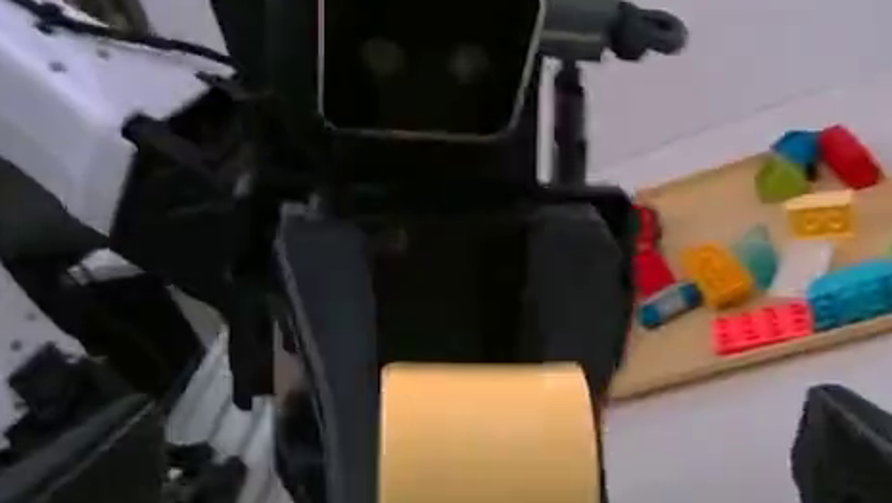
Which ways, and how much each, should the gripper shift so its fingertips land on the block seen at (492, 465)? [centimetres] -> About 0.1cm to the right, 1.1cm down and 0.5cm forward.
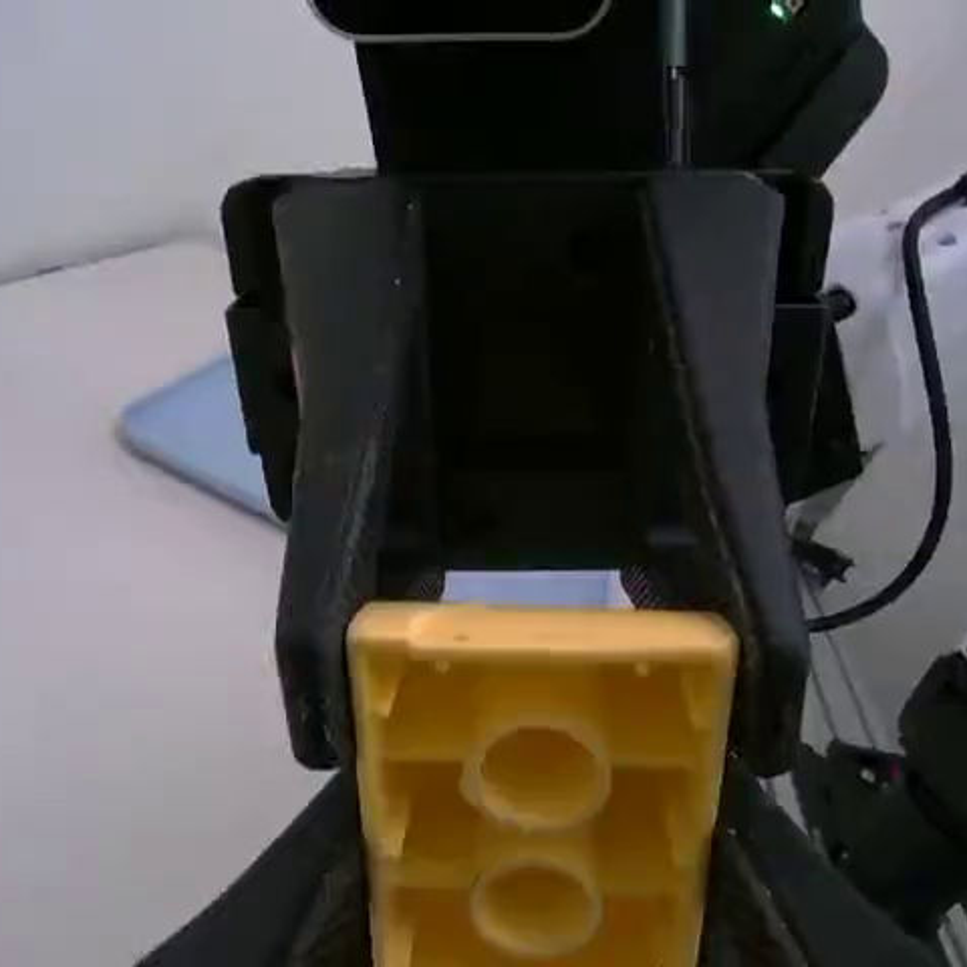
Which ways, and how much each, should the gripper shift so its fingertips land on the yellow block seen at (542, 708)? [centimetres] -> About 0.0cm to the right, 2.8cm up and 1.9cm back.
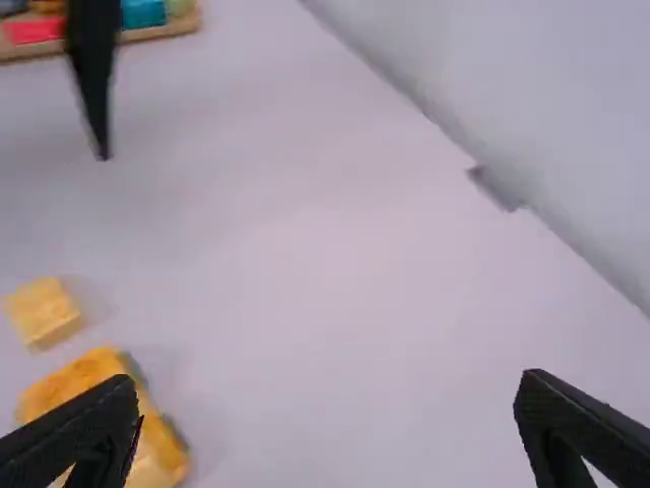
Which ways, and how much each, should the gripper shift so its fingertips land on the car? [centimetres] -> About 8.9cm to the left, 11.8cm down and 7.4cm forward.
